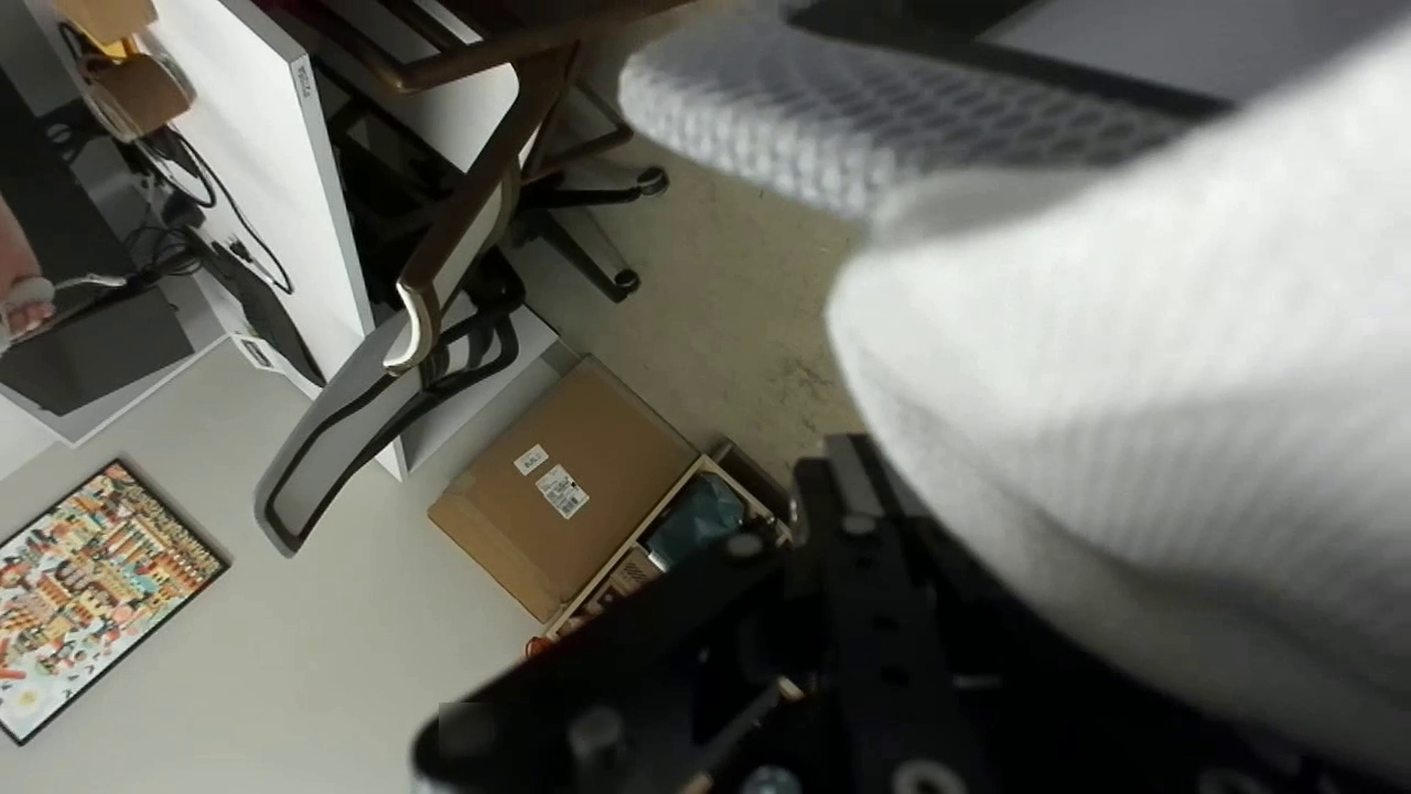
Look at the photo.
Input: How long is the cardboard box at [570, 478] in reality? Roughly is fine. Say it as you would aloud.
Output: Sixty-seven centimetres
Input: How broad is the cardboard box at [570, 478]? Roughly is fine. Say it as you would aloud.
Output: Forty-six centimetres
Input: Depth of the cardboard box at [570, 478] from the viewer? Roughly is fine. Say it as you would aloud.
Output: Two hundred thirty centimetres
